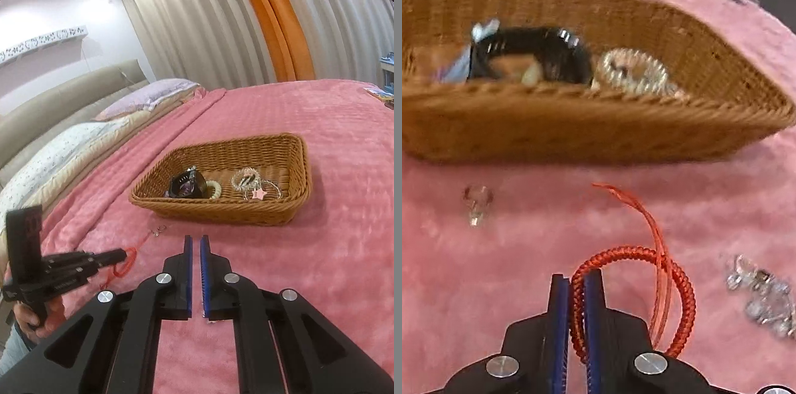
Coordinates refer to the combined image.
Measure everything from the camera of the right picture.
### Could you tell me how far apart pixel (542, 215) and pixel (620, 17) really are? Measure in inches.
approximately 8.9 inches

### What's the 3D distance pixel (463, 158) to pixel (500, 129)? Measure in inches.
approximately 1.3 inches

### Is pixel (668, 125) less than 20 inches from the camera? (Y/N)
Y

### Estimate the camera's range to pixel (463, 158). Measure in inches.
approximately 8.1 inches

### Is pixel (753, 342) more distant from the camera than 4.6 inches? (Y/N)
Y

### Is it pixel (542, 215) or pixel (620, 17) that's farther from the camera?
pixel (620, 17)

